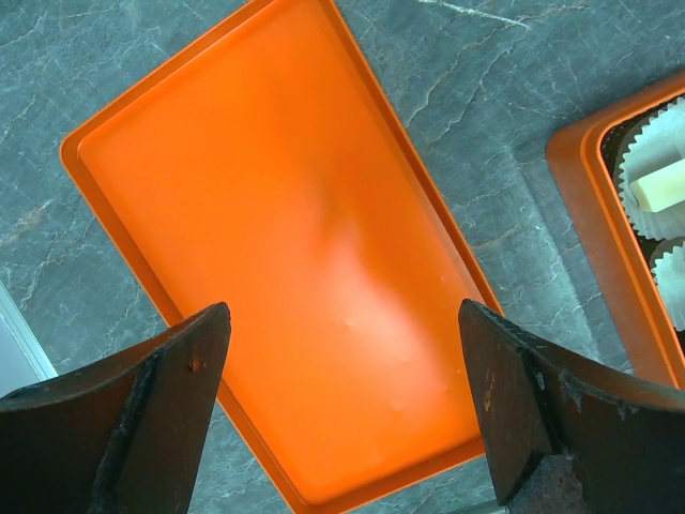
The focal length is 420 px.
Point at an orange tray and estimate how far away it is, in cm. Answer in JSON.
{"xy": [255, 179], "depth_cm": 27.4}
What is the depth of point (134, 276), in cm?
29.8
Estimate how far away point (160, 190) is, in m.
0.283
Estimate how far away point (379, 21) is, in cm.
24.8
